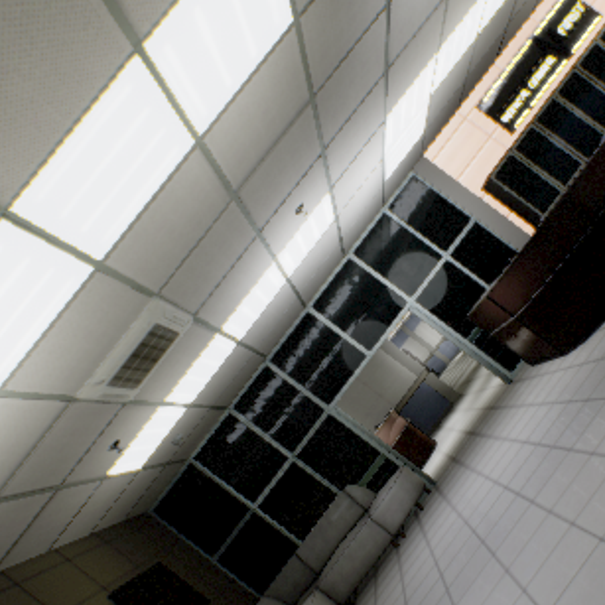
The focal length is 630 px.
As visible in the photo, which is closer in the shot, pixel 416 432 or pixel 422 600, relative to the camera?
pixel 422 600

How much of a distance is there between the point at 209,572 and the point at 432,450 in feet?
17.2

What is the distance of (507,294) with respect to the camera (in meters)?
7.02

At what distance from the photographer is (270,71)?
447cm

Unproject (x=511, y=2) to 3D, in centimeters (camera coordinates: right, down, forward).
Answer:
(290, -401, 883)

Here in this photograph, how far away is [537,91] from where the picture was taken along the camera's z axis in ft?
33.6

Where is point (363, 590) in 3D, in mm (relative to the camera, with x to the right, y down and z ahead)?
(898, 4155, 8586)

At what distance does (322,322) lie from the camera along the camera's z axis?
10053 mm

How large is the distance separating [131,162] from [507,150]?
7.27 metres

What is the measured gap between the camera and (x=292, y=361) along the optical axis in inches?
394

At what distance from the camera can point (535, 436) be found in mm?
5809

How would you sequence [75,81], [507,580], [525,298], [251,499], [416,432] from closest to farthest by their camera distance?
[75,81] → [507,580] → [525,298] → [251,499] → [416,432]

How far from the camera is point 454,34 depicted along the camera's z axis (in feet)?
24.6

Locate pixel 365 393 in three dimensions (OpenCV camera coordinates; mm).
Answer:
(1663, 2341, 15647)

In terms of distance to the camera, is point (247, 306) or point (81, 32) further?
point (247, 306)

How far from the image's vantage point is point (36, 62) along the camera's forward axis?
283 centimetres

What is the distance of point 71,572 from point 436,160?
25.4 feet

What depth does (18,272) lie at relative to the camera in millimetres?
3562

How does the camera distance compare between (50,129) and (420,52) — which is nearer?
(50,129)

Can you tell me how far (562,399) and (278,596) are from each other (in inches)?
220

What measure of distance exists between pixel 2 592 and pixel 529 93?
32.0 feet

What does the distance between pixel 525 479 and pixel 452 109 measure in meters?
6.60

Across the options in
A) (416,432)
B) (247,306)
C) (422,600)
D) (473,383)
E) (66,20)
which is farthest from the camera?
(473,383)
